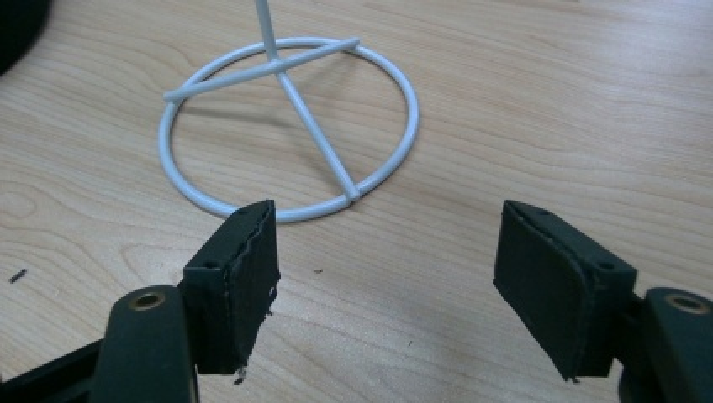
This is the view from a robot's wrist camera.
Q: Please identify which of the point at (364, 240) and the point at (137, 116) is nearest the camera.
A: The point at (364, 240)
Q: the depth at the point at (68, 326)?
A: 13.7 centimetres
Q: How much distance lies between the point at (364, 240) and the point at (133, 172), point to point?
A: 12.0 centimetres
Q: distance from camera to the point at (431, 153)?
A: 17.9 centimetres
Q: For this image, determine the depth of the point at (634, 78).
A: 20.6 centimetres
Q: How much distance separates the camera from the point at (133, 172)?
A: 17.9 centimetres
